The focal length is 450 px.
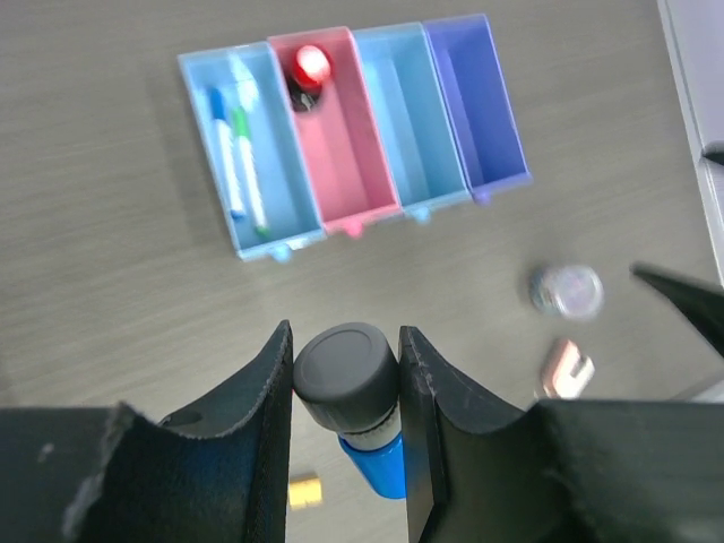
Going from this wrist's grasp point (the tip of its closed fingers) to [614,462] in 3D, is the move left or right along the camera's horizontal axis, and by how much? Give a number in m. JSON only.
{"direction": "right", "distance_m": 0.022}

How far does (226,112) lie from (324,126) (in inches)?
3.79

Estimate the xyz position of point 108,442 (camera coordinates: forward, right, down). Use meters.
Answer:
(0.035, -0.020, 0.014)

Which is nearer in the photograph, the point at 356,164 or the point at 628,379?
the point at 356,164

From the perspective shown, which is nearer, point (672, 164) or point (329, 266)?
point (329, 266)

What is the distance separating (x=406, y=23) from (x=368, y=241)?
0.249 meters

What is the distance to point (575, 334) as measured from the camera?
0.561 metres

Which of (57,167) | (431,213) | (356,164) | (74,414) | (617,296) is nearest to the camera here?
(74,414)

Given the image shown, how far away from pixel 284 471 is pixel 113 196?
1.252 feet

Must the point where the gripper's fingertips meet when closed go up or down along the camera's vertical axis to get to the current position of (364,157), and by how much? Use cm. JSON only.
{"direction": "up", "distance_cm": 13.4}

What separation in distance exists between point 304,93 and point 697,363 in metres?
0.648

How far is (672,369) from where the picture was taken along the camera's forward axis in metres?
0.614

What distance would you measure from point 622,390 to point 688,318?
399mm

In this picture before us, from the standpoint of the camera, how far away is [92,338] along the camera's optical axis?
0.395 metres

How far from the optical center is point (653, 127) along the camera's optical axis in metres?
0.604

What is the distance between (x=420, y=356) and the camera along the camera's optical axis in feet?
0.355

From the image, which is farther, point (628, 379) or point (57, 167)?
point (628, 379)

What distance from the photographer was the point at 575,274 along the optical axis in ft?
1.653

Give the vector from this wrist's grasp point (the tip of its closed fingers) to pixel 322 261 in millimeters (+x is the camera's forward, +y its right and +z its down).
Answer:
(311, -38, -31)

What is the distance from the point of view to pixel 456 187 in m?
0.441

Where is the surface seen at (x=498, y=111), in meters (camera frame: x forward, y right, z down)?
(0.462, 0.141, -0.170)

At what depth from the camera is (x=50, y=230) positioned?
1.263 ft

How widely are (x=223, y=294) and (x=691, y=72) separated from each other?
727 millimetres

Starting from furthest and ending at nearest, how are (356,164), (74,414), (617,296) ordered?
(617,296) → (356,164) → (74,414)

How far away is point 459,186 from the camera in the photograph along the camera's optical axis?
0.436 m

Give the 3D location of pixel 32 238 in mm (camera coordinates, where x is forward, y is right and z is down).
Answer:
(381, -287, -31)

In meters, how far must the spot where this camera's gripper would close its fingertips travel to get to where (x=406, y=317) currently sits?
0.346
